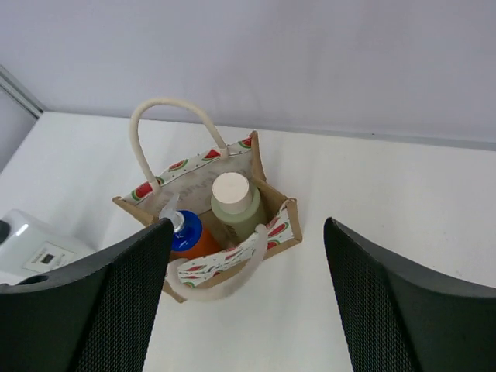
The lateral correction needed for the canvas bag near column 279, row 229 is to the right.
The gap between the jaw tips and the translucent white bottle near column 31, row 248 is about 41.6 centimeters.
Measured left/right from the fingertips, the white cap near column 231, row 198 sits 2.4 centimeters to the left.
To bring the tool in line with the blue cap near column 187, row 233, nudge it left.
